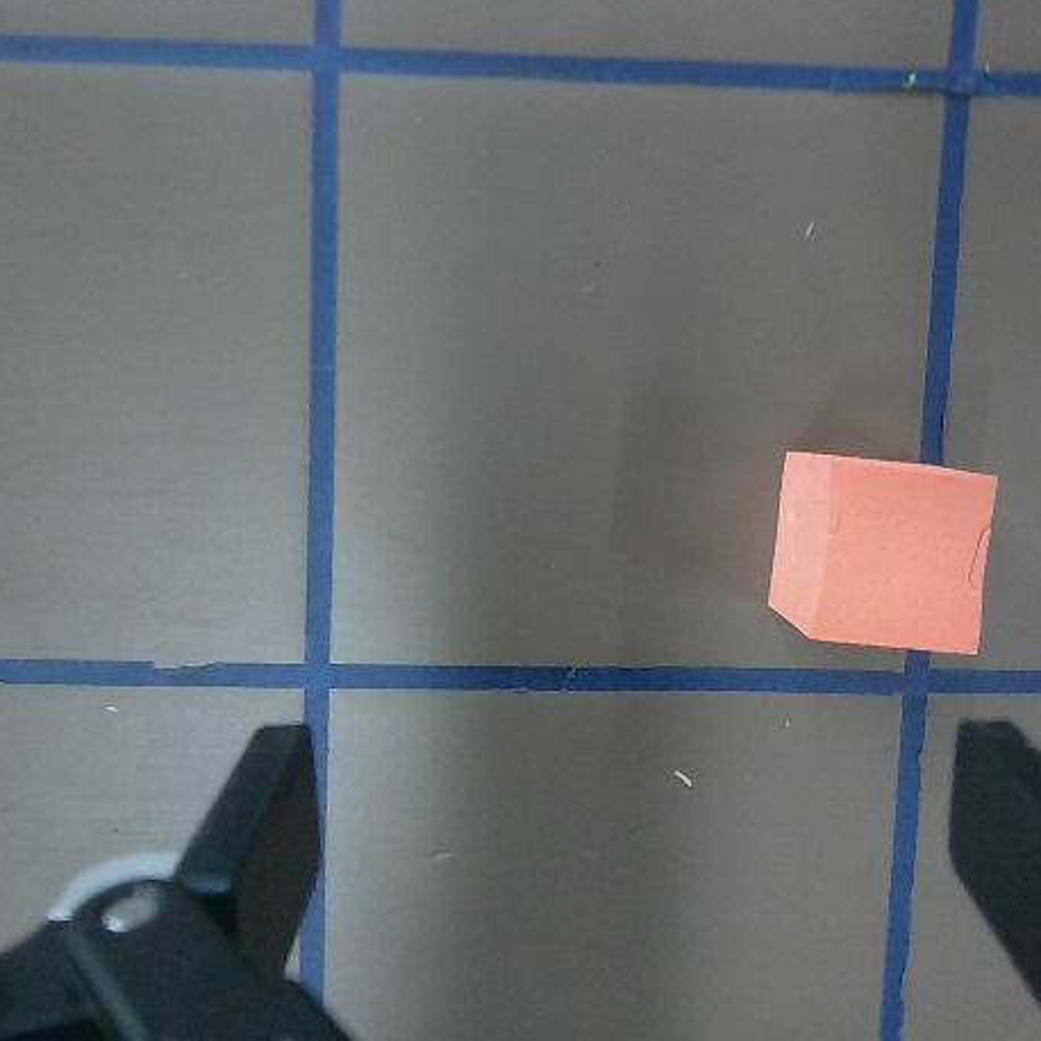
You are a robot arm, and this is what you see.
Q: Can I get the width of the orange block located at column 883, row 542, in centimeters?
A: 8.3 cm
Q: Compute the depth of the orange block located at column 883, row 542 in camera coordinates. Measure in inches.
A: 15.2 in
